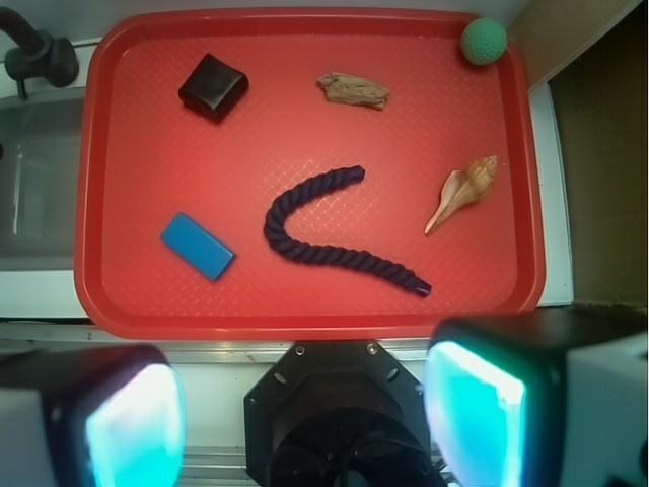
Query: How long is the wood chip at (353, 89), measured along its longest visible side?
(1) 10.2 cm
(2) 2.5 cm
(3) 3.9 cm
(4) 6.3 cm
Result: 4
Query: For a 7 cm opening, is the black box at (215, 87) narrow enough?
(1) Yes
(2) No
Result: 1
Query: Let me check the distance from the red tray at (122, 303) to the tan seashell at (463, 189).
(1) 31.2 cm
(2) 62.3 cm
Result: 1
Query: What length does the blue block at (198, 246) have?
(1) 3.2 cm
(2) 6.0 cm
(3) 20.5 cm
(4) 11.1 cm
Result: 2
Query: Work out how far the green ball at (483, 40) is from the camera's viewpoint.
(1) 28.4 cm
(2) 43.1 cm
Result: 1
